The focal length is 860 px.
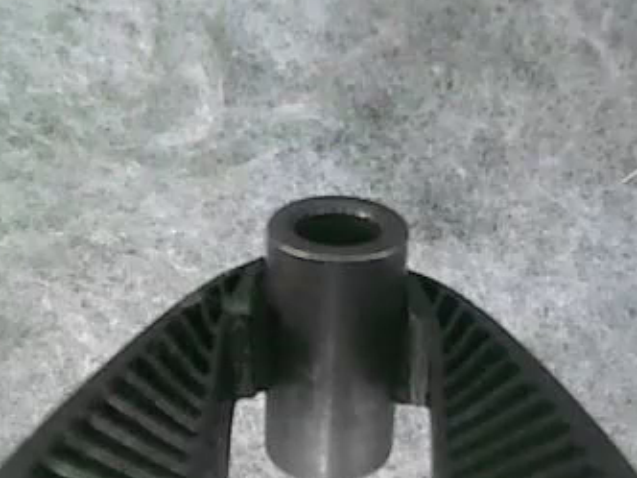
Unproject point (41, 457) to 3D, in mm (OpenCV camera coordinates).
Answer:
(-27, 21, 91)

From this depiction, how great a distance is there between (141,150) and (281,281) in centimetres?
5.0

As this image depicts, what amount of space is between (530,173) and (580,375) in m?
0.038

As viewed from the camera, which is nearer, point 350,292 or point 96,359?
point 350,292

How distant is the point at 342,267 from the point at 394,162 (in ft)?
0.135

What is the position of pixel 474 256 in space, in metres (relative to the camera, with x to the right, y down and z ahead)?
(0.027, 0.003, 0.151)

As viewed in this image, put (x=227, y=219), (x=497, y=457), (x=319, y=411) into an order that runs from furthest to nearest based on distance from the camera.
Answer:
(x=227, y=219) > (x=319, y=411) > (x=497, y=457)

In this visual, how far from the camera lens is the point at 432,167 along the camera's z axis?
0.147 metres

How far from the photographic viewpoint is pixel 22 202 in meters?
0.159

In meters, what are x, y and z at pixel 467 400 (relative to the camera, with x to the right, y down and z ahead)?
(0.017, 0.019, 0.103)

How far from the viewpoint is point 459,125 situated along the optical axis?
0.144 meters

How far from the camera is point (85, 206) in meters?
0.158

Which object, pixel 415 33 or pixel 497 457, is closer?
pixel 497 457

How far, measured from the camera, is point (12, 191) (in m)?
0.159

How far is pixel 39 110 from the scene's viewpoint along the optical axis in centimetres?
15.3

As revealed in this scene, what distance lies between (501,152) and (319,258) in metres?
0.048

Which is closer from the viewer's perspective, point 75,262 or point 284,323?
point 284,323

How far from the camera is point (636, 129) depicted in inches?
5.51

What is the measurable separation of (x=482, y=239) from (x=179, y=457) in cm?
7.4

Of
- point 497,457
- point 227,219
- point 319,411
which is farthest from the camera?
point 227,219

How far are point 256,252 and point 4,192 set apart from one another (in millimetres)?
46

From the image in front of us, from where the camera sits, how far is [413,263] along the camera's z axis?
15.3 cm

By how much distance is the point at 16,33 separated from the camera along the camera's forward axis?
15.0cm
